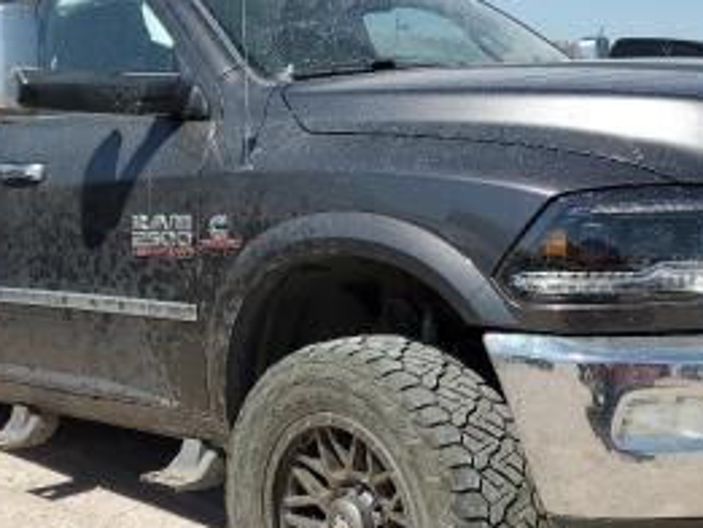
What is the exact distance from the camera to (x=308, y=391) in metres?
3.17

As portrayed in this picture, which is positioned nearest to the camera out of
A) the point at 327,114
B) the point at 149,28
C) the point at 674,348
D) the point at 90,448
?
the point at 674,348

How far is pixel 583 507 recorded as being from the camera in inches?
111

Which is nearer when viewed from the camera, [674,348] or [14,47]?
[674,348]

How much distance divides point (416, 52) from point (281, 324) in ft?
3.32

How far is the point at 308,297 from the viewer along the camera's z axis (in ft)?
11.8

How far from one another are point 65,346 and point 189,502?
35.6 inches

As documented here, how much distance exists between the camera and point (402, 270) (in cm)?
311

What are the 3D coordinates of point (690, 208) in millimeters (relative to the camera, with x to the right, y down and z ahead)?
(701, -115, 2794)

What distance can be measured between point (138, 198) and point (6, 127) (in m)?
0.82

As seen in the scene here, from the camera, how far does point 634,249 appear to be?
2787 mm

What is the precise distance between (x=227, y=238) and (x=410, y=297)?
505mm

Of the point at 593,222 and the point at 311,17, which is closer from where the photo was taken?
the point at 593,222

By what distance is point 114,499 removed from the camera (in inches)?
184

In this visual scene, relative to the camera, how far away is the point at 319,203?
10.6 ft

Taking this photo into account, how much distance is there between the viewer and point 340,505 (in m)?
3.14

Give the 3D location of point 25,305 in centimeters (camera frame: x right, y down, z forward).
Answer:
(-104, 13, 418)

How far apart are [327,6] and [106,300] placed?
113 cm

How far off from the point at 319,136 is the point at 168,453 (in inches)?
94.7

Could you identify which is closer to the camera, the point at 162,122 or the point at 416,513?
the point at 416,513

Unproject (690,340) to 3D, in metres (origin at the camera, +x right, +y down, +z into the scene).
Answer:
(0.69, 0.16, 2.77)

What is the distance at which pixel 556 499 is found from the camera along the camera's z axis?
2840 millimetres

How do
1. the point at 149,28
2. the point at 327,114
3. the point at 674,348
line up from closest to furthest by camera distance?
the point at 674,348
the point at 327,114
the point at 149,28
